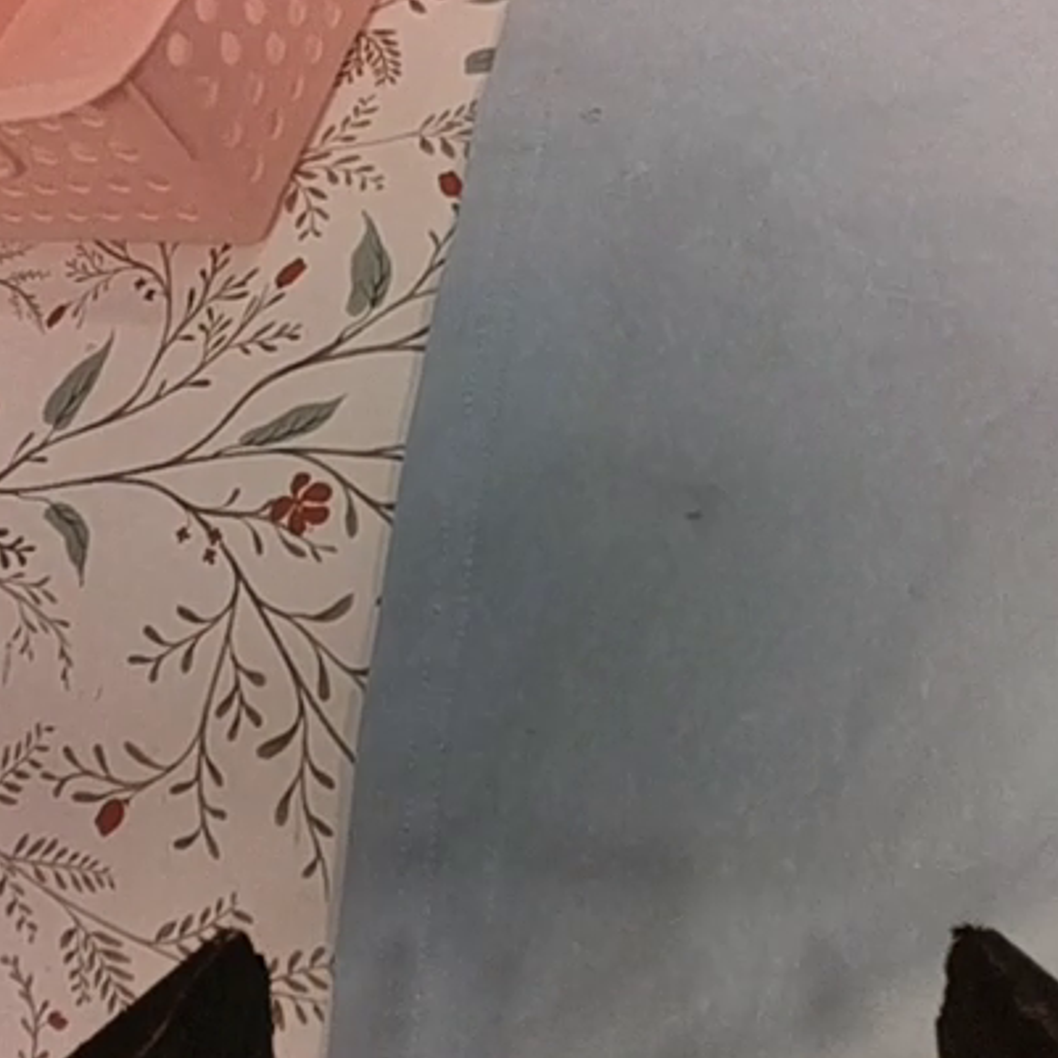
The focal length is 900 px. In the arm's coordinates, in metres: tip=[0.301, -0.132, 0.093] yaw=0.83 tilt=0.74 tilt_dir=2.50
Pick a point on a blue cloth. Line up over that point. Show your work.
Blue cloth: pixel (869, 552)
Where the gripper would land: (642, 898)
Offset right in the image ≈ 0.050 m
Offset up in the image ≈ 0.073 m
Image right, in the arm's axes = (cos(yaw), sin(yaw)) = (cos(0.83), sin(0.83)) = (0.675, 0.738)
Image up, in the arm's axes = (-sin(yaw), cos(yaw)) = (-0.738, 0.675)
Move = offset right · image right + offset up · image up = 0.050 · (0.675, 0.738) + 0.073 · (-0.738, 0.675) = (-0.020, 0.086) m
Goal = tip + move = (0.301, -0.132) + (-0.020, 0.086) = (0.281, -0.046) m
Distance to move = √((-0.020)² + 0.086²) = 0.088 m
Lined up already (within 0.02 m)? 0.088 ≥ 0.02, so no
